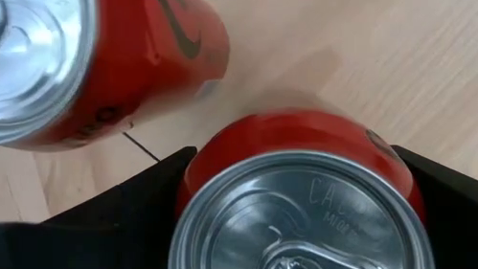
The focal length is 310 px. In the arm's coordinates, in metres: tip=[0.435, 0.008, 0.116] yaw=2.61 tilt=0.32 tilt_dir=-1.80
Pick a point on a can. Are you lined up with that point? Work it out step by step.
Can: at (300, 202)
Where the gripper would land: (295, 157)
Gap right in the picture ≈ 0.001 m
Gap up in the picture ≈ -0.001 m
Picture right, in the arm's axes = (cos(yaw), sin(yaw)) = (cos(2.61), sin(2.61)) = (-0.862, 0.507)
Picture up, in the arm's axes = (-sin(yaw), cos(yaw)) = (-0.507, -0.862)
Move = gap right · picture right + gap up · picture up = 0.001 · (-0.862, 0.507) + (-0.001) · (-0.507, -0.862) = (0.000, 0.001) m
Goal = tip + move = (0.435, 0.008) + (0.000, 0.001) = (0.435, 0.009) m
Length of the move = √(0.000² + 0.001²) = 0.001 m
Lined up (within 0.02 m)? 0.001 < 0.02, so yes
